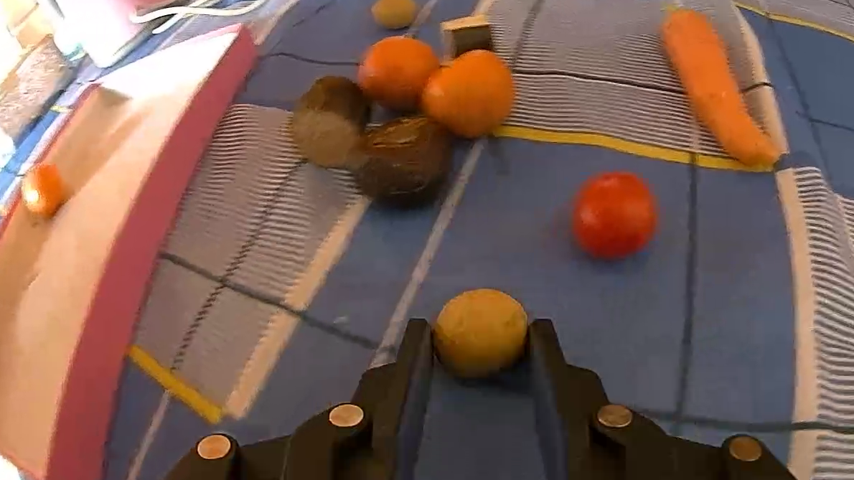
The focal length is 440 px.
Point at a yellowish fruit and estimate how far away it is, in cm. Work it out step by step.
Position in the image: (480, 341)
Endpoints: (480, 288), (480, 378)
Size in pixels = 378 - 288 = 90 px
Physical size ≈ 2.5 cm
Depth = focal length · physical size / size in pixels = 440 · 2.5 / 90 = 12.2 cm
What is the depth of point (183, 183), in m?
0.198
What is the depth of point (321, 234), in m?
0.172
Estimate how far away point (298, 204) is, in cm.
18.3
